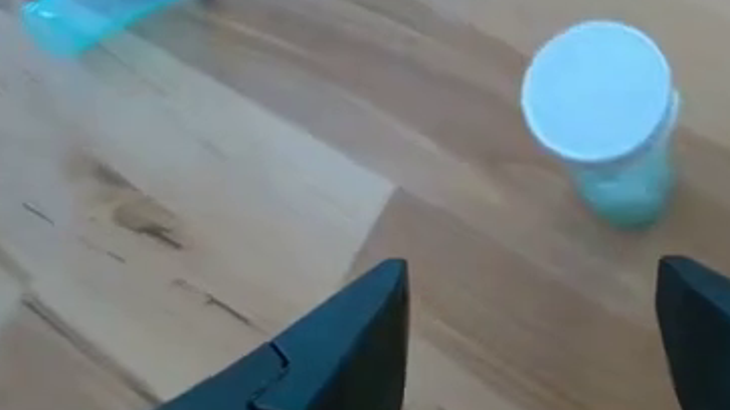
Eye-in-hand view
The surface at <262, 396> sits 6.6 centimetres from the camera.
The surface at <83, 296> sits 23.6 centimetres from the camera.
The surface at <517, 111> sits 17.8 centimetres from the camera.
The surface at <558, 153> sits 10.7 centimetres from the camera.
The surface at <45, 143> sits 26.6 centimetres from the camera.
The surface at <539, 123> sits 10.9 centimetres from the camera.
